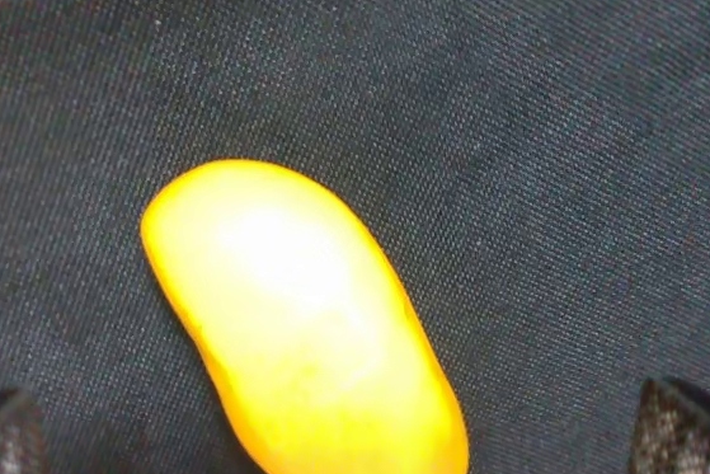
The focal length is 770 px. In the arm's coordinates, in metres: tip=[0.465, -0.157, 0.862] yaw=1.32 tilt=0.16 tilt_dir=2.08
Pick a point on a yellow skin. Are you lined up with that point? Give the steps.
Yellow skin: at (287, 296)
Spot straight below the gripper: (284, 276)
Offset right in the image ≈ 0.000 m
Offset up in the image ≈ -0.005 m
Image right, in the arm's axes = (cos(yaw), sin(yaw)) = (cos(1.32), sin(1.32)) = (0.248, 0.969)
Image up, in the arm's axes = (-sin(yaw), cos(yaw)) = (-0.969, 0.248)
Move = offset right × image right + offset up × image up = 0.000 × (0.248, 0.969) + (-0.005) × (-0.969, 0.248) = (0.005, -0.001) m
Target = tip + move = (0.465, -0.157) + (0.005, -0.001) = (0.470, -0.158) m
Distance to move = √(0.005² + (-0.001)²) = 0.005 m
Lined up (within 0.02 m)? 0.005 < 0.02, so yes
